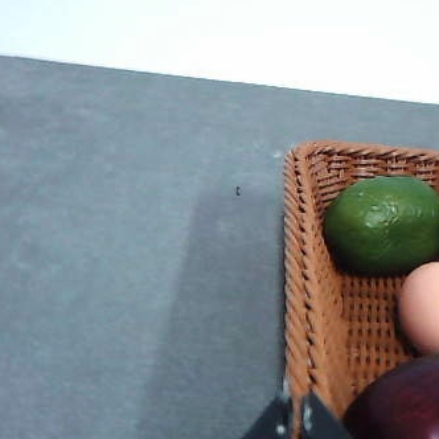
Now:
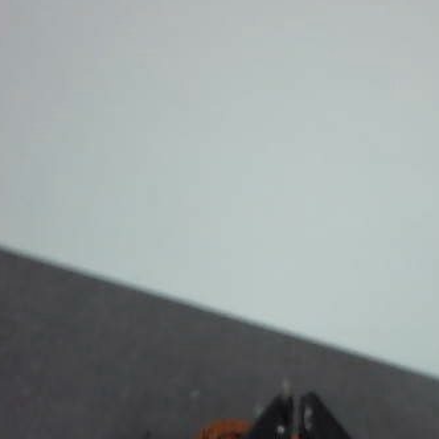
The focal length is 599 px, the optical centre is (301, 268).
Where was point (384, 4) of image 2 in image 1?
out of view
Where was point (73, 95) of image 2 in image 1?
out of view
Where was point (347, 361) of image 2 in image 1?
[432, 112]
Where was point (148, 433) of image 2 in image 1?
[238, 187]
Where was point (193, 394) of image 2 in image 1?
[275, 154]
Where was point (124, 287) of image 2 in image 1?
[182, 79]
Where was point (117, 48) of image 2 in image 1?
out of view
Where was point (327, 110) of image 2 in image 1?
out of view
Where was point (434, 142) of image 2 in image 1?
out of view
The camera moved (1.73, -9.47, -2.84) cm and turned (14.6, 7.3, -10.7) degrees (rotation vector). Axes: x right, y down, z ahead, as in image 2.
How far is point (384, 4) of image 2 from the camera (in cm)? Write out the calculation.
Match in image 1: out of view, so can't triangulate
Depth ≈ 66.5 cm
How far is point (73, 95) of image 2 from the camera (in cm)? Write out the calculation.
Match in image 1: out of view, so can't triangulate
Depth ≈ 67.9 cm
